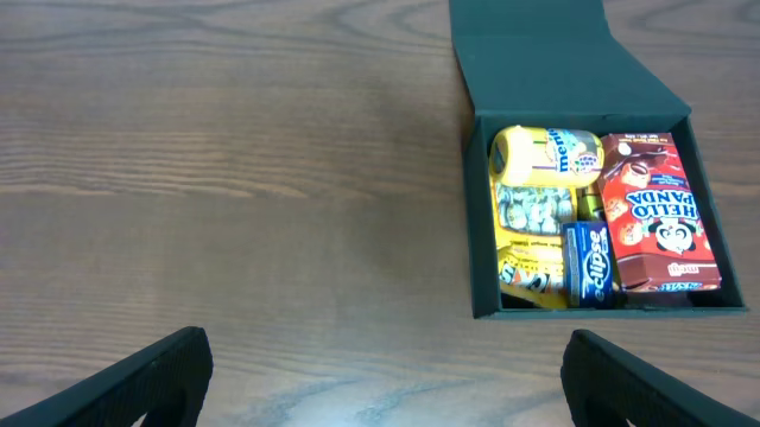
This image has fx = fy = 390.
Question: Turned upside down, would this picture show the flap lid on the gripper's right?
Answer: no

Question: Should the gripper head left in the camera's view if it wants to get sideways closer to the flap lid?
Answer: no

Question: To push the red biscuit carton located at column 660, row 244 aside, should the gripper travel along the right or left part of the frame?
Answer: right

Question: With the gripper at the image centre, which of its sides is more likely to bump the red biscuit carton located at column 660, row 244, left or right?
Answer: right

